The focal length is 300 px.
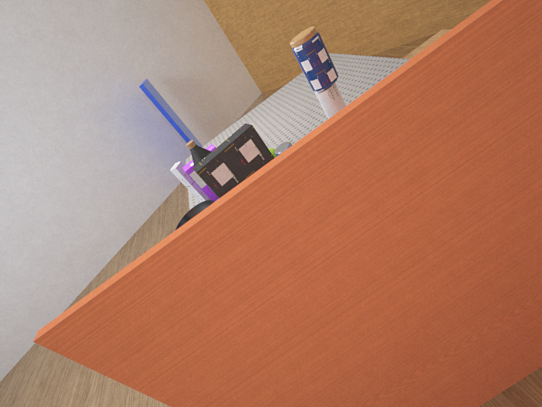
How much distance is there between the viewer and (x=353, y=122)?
41.9 centimetres

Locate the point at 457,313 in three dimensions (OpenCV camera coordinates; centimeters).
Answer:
(43.9, 25.8, 71.7)

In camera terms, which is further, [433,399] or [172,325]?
[433,399]

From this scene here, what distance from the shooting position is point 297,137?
1346mm

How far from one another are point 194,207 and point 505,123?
1047 millimetres

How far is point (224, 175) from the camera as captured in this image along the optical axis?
0.877m

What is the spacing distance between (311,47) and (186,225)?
62.3 cm

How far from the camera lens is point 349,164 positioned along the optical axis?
0.448m

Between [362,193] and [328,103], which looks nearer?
[362,193]

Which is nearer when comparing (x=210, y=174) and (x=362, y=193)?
(x=362, y=193)

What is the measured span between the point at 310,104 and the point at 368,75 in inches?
11.58

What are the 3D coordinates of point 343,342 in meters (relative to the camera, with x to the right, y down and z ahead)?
(0.155, 0.297, 0.649)

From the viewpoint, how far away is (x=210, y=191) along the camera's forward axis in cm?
121.9

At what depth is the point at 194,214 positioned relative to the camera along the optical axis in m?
1.266

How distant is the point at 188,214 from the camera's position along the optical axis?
125.9 centimetres

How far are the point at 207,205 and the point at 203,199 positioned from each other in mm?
128

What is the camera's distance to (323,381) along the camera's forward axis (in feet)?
2.285
